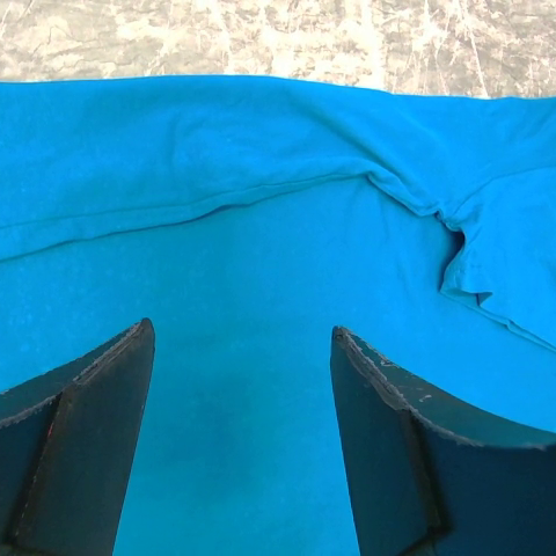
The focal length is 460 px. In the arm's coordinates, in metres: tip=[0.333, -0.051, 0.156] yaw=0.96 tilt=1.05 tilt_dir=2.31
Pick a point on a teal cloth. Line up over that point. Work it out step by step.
Teal cloth: at (251, 213)
Spot straight below the gripper: (169, 336)
Error right in the image: about 0.052 m
Error up in the image: about 0.083 m
Image right, in the arm's axes = (cos(yaw), sin(yaw)) = (cos(0.96), sin(0.96)) = (0.574, 0.819)
Image up, in the arm's axes = (-sin(yaw), cos(yaw)) = (-0.819, 0.574)
Move = error right * image right + error up * image up = 0.052 * (0.574, 0.819) + 0.083 * (-0.819, 0.574) = (-0.038, 0.090) m
New position = tip + move = (0.333, -0.051) + (-0.038, 0.090) = (0.295, 0.039) m
Length of the move = sqrt((-0.038)^2 + 0.090^2) = 0.098 m
Lined up before moving (within 0.02 m)? 0.098 >= 0.02, so no
